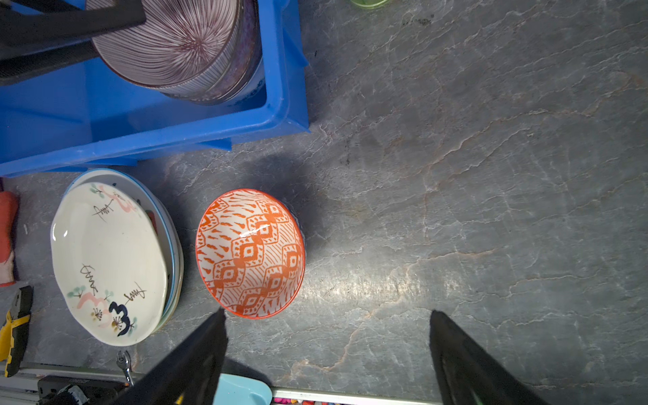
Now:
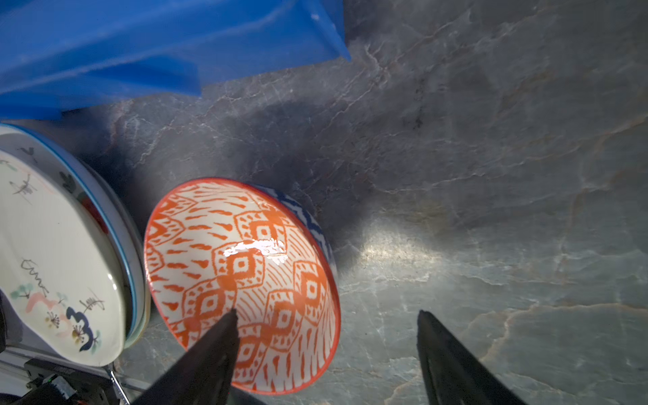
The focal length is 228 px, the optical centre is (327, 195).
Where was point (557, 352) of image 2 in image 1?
[435, 288]
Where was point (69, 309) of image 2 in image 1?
[112, 303]
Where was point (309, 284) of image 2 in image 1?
[291, 258]
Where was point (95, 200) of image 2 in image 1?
[159, 212]
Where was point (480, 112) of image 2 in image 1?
[375, 155]
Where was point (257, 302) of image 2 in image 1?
[258, 275]
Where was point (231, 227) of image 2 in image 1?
[244, 226]
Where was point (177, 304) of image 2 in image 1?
[210, 270]
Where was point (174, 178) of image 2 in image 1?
[206, 200]
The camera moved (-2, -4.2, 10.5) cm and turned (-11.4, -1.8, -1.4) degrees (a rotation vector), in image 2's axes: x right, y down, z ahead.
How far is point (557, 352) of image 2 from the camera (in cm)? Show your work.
Match in image 1: (435, 288)
Lens distortion: small, but non-square pixels can throw off triangulation
Depth ≈ 13.2 cm
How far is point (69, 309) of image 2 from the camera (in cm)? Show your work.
Match in image 1: (112, 303)
Lens distortion: small, but non-square pixels can throw off triangulation
Depth ≈ 23.2 cm
